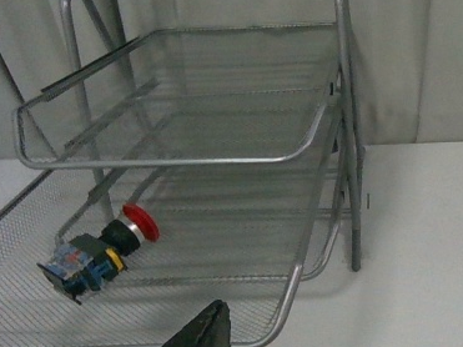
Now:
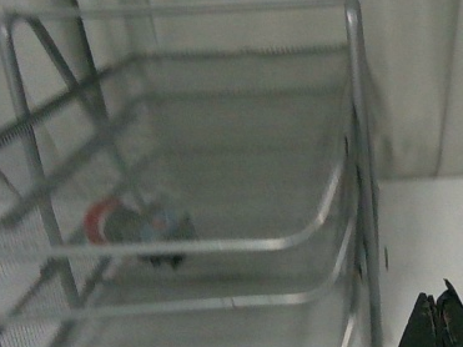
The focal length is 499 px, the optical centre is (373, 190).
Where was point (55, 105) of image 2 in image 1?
[100, 61]
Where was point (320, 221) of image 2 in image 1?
[311, 138]
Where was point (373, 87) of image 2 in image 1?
[360, 60]
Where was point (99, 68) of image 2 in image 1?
[129, 38]
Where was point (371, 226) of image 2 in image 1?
[353, 162]
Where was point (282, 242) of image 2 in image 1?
[283, 153]
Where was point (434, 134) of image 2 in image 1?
[413, 102]
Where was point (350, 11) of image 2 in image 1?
out of view
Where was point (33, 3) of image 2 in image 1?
out of view
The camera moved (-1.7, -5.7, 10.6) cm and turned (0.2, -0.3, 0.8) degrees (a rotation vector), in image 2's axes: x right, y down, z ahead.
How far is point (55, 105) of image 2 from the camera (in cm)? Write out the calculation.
Same point in image 1: (100, 61)
Lens distortion: small
Corrected for the turn = (100, 61) rotated by (-0.2, 0.3, -0.8) degrees = (102, 67)
Disparity in x = 102 − 55 = 47 px
Pixels from centre = 102 − 373 = -271 px
Depth = (focal length × move right − pixels from centre × move ahead) / disparity = (499 × (-1.7) − (-271) × 10.6) / 47 = (-848.3 − (-2872.6)) / 47 = 2024.3 / 47 = 43.1 cm
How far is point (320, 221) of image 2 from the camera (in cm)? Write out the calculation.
Same point in image 1: (311, 138)
Lens distortion: small
Corrected for the turn = (311, 138) rotated by (-0.2, 0.3, -0.8) degrees = (313, 141)
Disparity in y = 141 − 221 = -80 px
Pixels from centre = 141 − 190 = -49 px
Depth = (focal length × move down − pixels from centre × move ahead) / disparity = (499 × (-5.7) − (-49) × 10.6) / (-80) = (-2844.3 − (-519.4)) / (-80) = -2324.9 / (-80) = 29.1 cm
